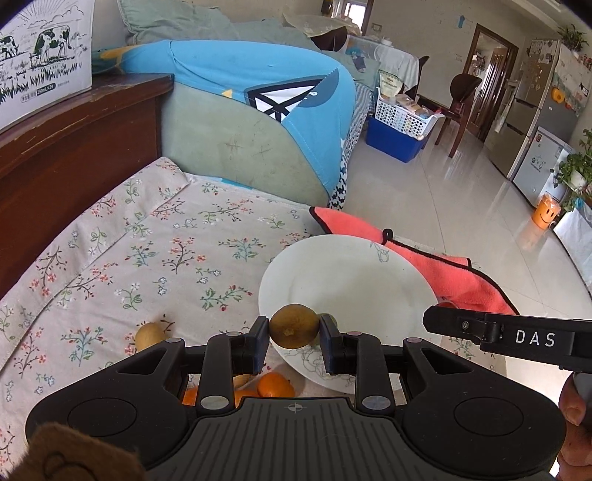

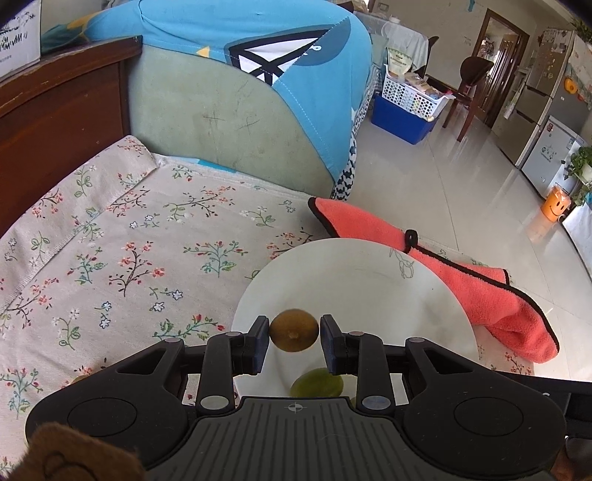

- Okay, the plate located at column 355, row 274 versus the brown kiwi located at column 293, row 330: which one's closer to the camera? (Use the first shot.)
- the brown kiwi
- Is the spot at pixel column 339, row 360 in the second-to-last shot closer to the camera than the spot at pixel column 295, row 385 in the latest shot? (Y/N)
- Y
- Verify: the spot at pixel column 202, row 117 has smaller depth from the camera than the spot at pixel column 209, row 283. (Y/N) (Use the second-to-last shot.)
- N
